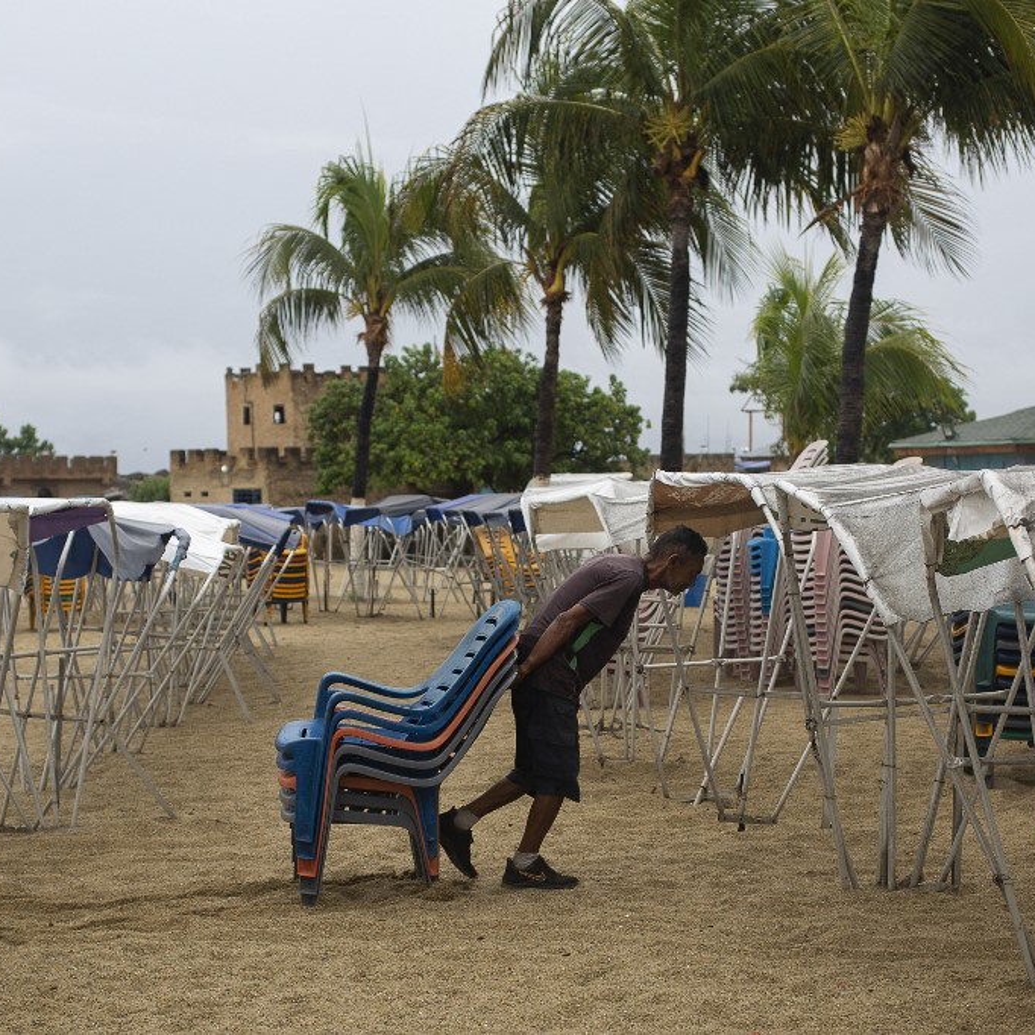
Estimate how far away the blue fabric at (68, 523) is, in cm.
612.1
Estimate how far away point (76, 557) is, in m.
8.203
